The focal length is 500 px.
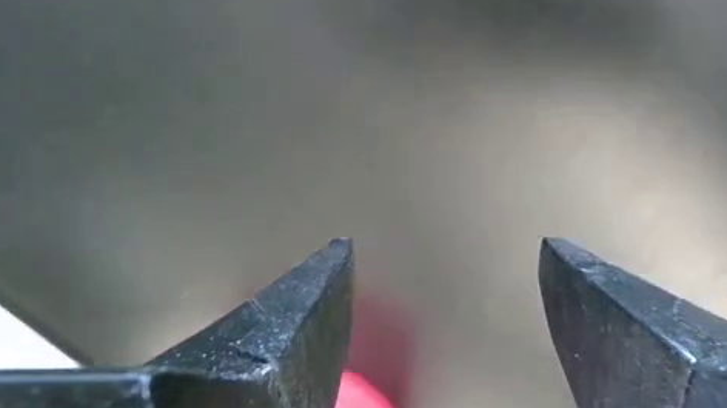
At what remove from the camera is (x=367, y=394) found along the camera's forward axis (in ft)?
0.803

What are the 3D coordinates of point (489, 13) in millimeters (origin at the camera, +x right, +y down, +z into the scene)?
(40, -60, 152)

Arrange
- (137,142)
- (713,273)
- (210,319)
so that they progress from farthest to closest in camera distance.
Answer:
1. (210,319)
2. (137,142)
3. (713,273)

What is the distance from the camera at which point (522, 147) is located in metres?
0.170

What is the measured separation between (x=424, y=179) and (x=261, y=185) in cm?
6.6

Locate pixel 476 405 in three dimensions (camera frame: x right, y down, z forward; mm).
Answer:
(54, 96, 238)

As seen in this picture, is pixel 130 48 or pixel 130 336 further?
pixel 130 336

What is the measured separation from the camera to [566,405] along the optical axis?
0.743ft

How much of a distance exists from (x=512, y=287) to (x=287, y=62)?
0.403 feet

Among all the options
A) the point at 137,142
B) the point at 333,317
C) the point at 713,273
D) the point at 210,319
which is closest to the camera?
the point at 333,317

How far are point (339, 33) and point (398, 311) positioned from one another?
0.119 m

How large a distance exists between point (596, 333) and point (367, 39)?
121 mm

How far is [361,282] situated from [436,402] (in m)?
0.077

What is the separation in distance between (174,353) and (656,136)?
0.158 metres

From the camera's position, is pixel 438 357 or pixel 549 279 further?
pixel 438 357

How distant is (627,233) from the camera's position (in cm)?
17.6

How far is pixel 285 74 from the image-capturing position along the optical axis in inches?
7.02

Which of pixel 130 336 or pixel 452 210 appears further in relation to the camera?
pixel 130 336

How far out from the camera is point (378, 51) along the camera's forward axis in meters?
0.166

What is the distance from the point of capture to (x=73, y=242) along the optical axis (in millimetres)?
243

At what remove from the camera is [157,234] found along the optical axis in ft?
0.750

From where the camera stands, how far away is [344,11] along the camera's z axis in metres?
0.163

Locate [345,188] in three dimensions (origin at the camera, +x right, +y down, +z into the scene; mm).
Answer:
(-6, -6, 195)
